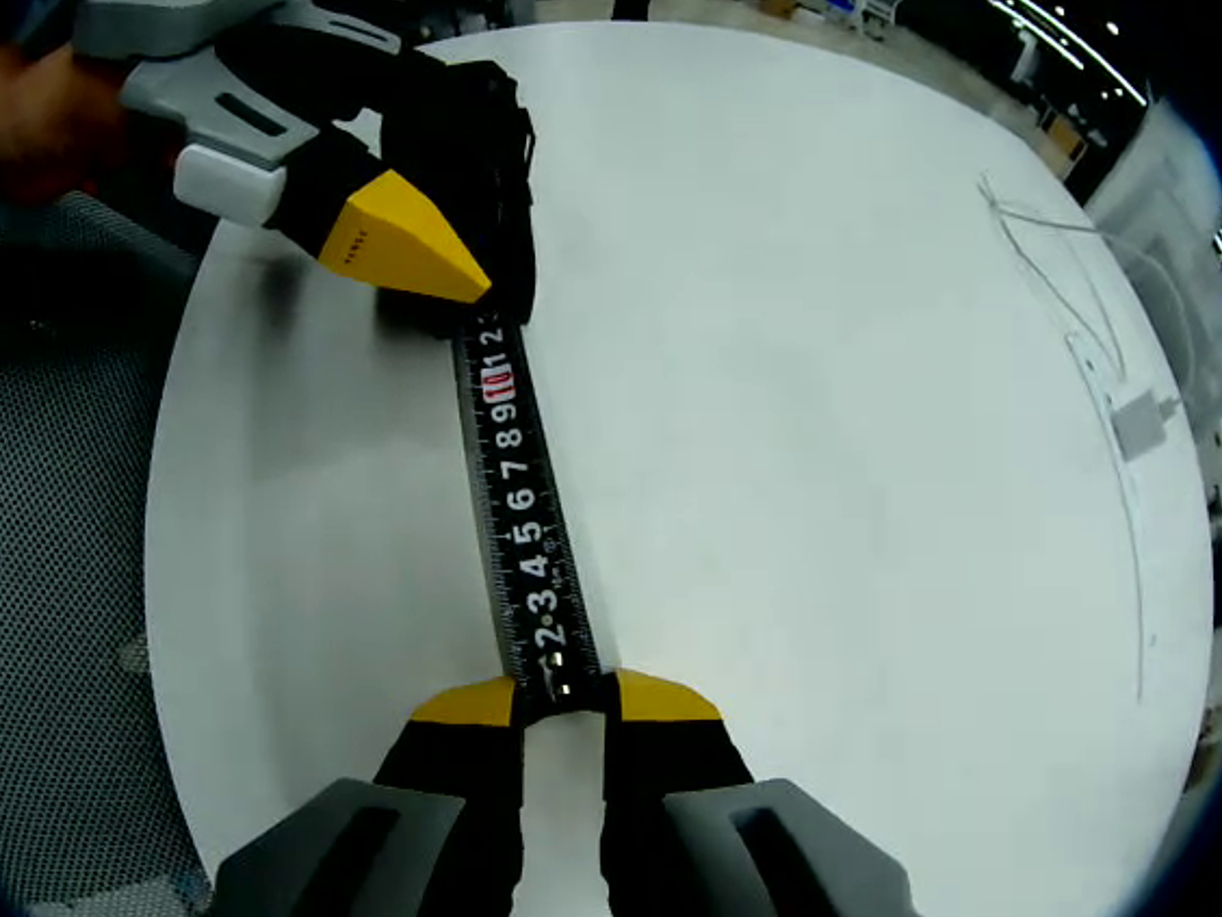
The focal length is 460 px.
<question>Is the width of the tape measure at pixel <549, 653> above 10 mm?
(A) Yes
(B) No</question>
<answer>A</answer>
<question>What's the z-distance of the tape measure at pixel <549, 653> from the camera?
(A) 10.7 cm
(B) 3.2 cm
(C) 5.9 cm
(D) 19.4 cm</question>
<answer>A</answer>
